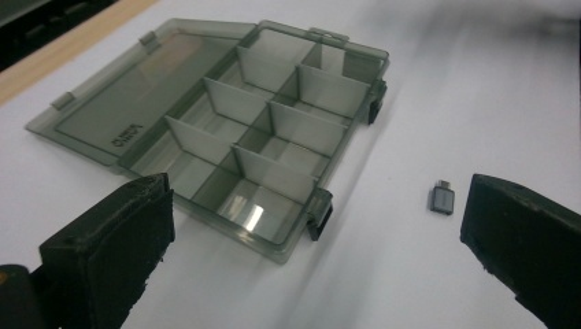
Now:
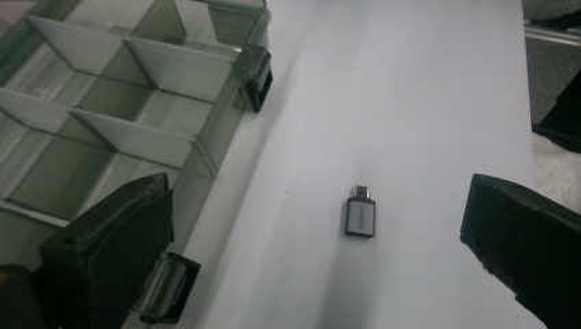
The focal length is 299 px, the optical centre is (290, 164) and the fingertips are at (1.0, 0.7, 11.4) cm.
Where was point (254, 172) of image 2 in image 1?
[366, 163]
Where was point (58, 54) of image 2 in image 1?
[240, 69]
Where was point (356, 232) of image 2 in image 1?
[440, 209]
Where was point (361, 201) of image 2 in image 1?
[444, 189]
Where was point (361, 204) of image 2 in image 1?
[444, 192]
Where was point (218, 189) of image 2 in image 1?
[342, 168]
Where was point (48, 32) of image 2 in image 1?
[244, 56]
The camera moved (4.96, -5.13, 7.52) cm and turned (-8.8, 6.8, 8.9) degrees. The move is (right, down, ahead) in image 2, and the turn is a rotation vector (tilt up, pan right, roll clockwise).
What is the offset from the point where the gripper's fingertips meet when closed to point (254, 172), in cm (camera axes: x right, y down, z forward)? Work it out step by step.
Same point in image 1: (366, 163)
Lens distortion: small
Corrected for the turn = (366, 163) rotated by (8.8, -6.8, -8.9) degrees = (325, 108)
Disparity in x = 325 - 254 = 71 px
Pixels from centre = 325 - 290 = 35 px
Depth = (focal length · move right - pixels from centre · move ahead) / disparity = (299 · 4.96 - 35 · 7.52) / 71 = (1483.04 - 263.2) / 71 = 1219.84 / 71 = 17.2 cm
Right of the camera = (x - centre x) · depth / focal length = (254 - 290) · 17.2 / 299 = -2.1 cm
Down from the camera = (y - centre y) · depth / focal length = (172 - 164) · 17.2 / 299 = 0.5 cm
Offset = (right, down, depth) - fingertips = (-2.1, 0.5, 17.2) - (1.0, 0.7, 11.4) = (-3.1, -0.2, 5.8) cm
Between the fingers? no
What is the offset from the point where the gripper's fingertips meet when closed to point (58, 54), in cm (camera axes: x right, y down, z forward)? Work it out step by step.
Same point in image 1: (240, 69)
Lens distortion: small
Corrected for the turn = (240, 69) rotated by (8.8, -6.8, -8.9) degrees = (179, 24)
Disparity in x = 179 - 58 = 121 px
Pixels from centre = 179 - 290 = -111 px
Depth = (focal length · move right - pixels from centre · move ahead) / disparity = (299 · 4.96 - (-111) · 7.52) / 121 = (1483.04 - (-834.72)) / 121 = 2317.76 / 121 = 19.2 cm
Right of the camera ≈ -15.1 cm
Down from the camera ≈ -7.2 cm
Offset = (right, down, depth) - fingertips = (-15.1, -7.2, 19.2) - (1.0, 0.7, 11.4) = (-16.1, -7.9, 7.8) cm
Between the fingers? no
